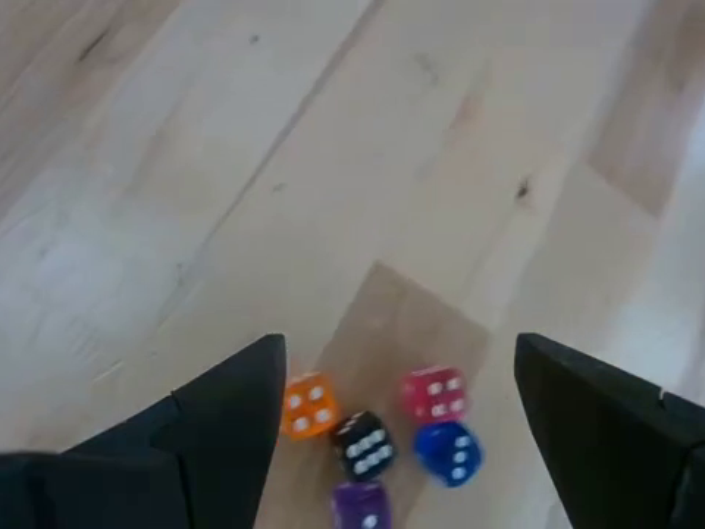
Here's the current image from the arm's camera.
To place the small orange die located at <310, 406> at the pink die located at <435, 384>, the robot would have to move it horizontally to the right in the image.
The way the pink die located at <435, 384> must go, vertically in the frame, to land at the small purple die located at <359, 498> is down.
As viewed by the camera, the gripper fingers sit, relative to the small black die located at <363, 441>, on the right.
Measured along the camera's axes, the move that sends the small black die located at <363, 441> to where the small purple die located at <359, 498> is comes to 1 mm to the left, 15 mm down and 0 mm back.
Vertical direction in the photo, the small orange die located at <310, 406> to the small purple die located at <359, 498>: down.
